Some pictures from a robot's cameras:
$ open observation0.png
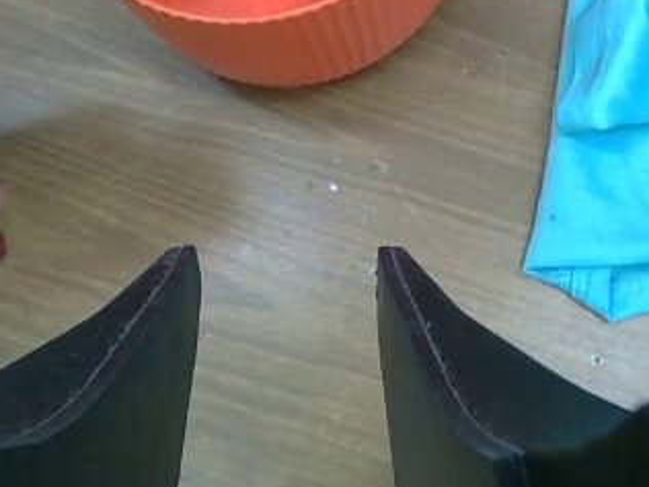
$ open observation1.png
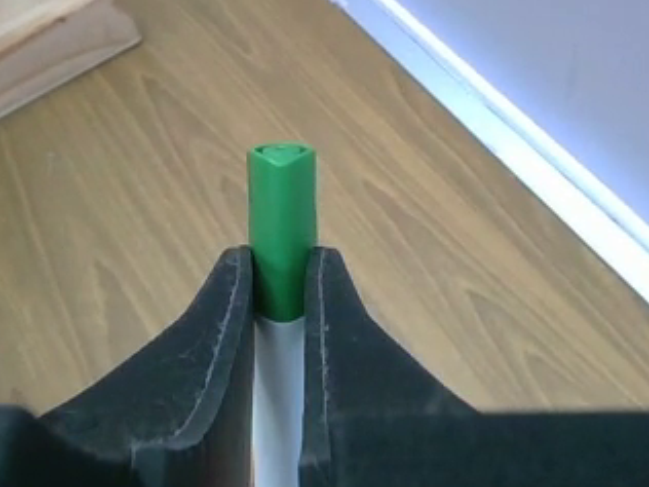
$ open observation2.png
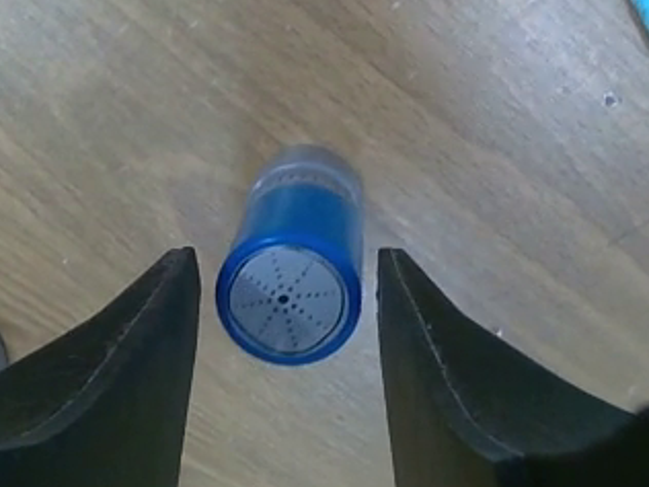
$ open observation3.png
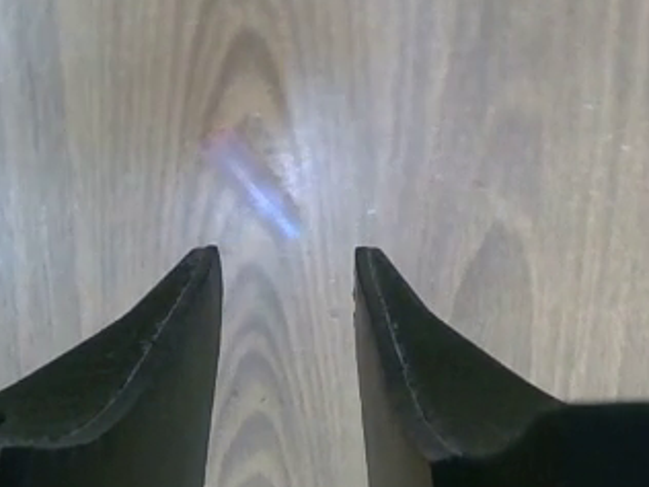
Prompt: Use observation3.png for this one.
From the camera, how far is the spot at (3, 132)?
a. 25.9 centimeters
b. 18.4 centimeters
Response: b

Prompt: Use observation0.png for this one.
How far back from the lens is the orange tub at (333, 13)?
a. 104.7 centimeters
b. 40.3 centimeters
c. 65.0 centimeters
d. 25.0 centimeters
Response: d

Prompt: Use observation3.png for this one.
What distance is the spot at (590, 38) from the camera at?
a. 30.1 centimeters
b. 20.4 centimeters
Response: b

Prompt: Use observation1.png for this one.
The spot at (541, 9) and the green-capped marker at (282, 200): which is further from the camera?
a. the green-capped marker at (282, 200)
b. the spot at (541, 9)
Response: b

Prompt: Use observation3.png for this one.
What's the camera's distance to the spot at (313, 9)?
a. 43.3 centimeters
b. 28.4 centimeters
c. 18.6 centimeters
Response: c

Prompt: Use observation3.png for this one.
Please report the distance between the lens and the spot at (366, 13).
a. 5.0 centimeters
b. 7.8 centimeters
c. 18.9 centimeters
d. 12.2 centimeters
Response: c

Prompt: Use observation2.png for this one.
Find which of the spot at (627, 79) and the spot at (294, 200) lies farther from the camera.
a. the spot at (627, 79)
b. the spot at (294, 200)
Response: a

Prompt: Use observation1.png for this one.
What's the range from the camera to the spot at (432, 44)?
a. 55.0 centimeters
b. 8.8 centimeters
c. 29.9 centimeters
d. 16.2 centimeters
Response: a

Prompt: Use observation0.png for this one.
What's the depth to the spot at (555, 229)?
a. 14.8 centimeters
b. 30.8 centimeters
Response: b

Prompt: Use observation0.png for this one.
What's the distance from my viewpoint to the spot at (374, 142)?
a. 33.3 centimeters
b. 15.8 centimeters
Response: a

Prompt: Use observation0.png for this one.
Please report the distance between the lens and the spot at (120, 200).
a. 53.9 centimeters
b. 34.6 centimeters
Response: b

